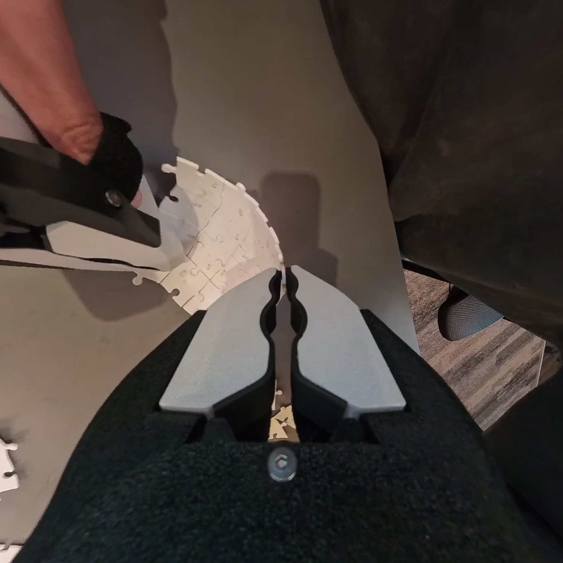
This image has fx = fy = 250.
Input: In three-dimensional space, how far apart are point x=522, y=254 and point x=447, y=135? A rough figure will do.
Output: 9cm
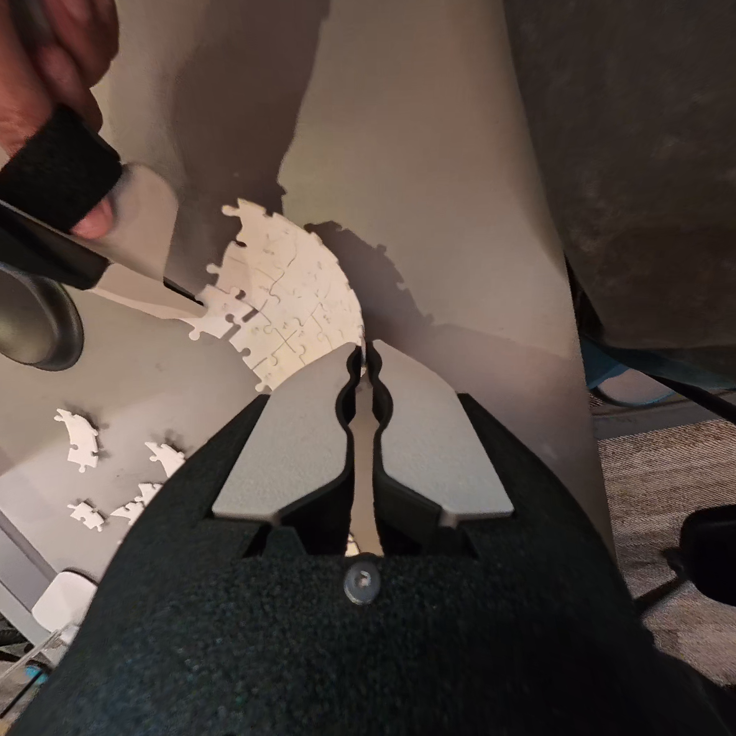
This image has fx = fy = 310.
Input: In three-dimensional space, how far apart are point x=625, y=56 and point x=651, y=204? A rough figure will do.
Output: 5cm
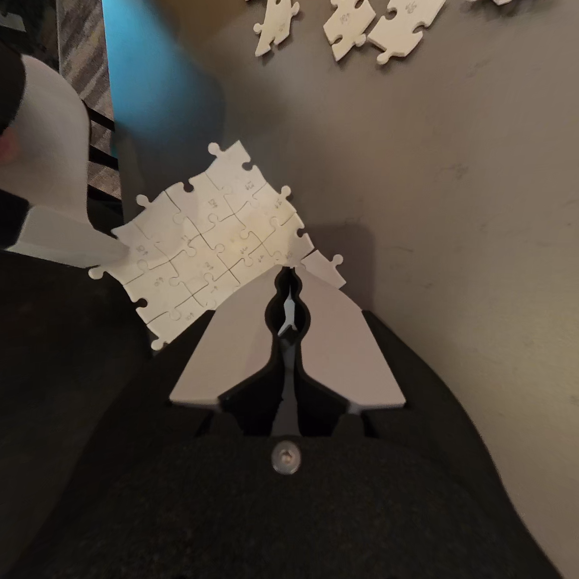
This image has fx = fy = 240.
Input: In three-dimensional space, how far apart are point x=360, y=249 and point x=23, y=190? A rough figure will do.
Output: 13cm
